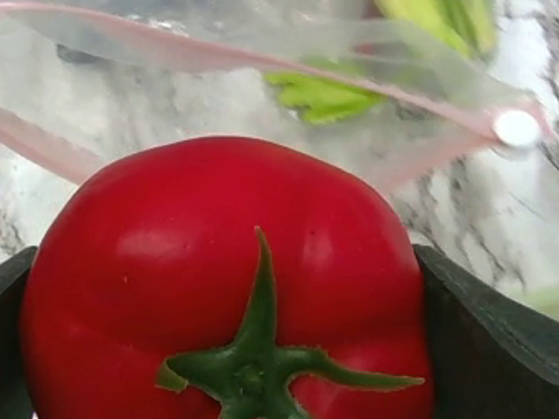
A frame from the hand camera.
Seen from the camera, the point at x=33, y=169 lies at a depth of 0.326 metres.
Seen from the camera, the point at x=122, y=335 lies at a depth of 0.104 metres.
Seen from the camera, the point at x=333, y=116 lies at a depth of 0.308 metres.
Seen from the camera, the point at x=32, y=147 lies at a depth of 0.329 metres.
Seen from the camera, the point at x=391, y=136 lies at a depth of 0.314 metres.
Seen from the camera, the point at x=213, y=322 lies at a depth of 0.104 metres.
